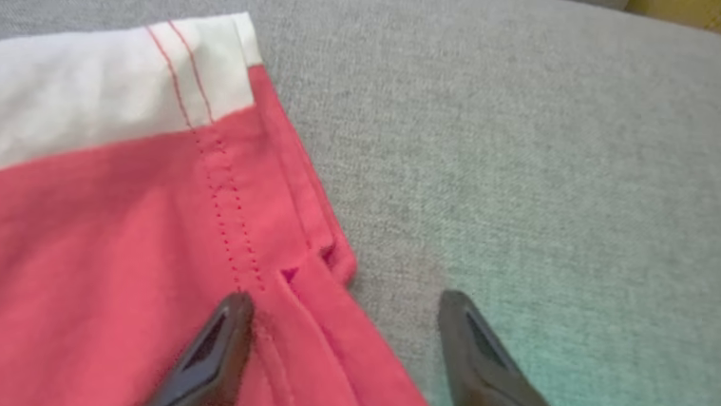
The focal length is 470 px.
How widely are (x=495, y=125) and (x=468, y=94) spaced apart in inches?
0.47

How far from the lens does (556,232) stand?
0.111 meters

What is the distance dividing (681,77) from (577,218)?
59 mm

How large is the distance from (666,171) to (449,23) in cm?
7.2

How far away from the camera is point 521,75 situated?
0.137 m

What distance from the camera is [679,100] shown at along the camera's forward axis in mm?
133

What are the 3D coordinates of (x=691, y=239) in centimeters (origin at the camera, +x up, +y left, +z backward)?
(-0.8, -7.5, -11.0)

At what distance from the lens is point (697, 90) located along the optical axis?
0.135 m

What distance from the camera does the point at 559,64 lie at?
0.139 metres

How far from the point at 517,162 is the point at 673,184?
0.037m

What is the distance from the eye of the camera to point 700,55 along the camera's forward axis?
0.468 ft

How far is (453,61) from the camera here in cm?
13.9

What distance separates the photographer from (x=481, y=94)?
0.133 metres

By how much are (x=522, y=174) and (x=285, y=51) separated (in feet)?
0.244

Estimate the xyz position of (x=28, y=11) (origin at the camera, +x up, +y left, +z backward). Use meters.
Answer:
(0.061, 0.105, -0.150)

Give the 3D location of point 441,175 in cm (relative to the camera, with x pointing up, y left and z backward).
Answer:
(0.6, -2.0, -11.9)

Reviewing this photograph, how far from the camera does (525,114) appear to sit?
0.130 m
